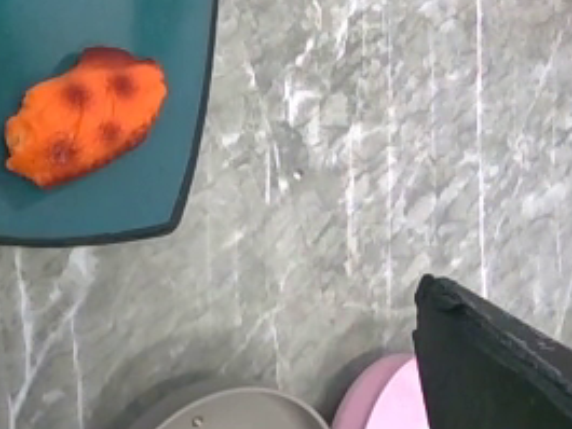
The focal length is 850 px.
farther from camera: the surface at x=298, y=33 or the surface at x=11, y=311?

The surface at x=298, y=33

Which would the camera see as farther away: the surface at x=158, y=404 or the surface at x=398, y=158?

The surface at x=398, y=158

Less than 0.3 meters from the camera: is that where the surface at x=439, y=296 is?

Yes

Tell me the distance from the camera to the surface at x=111, y=123. No need to be exact.

0.32 meters

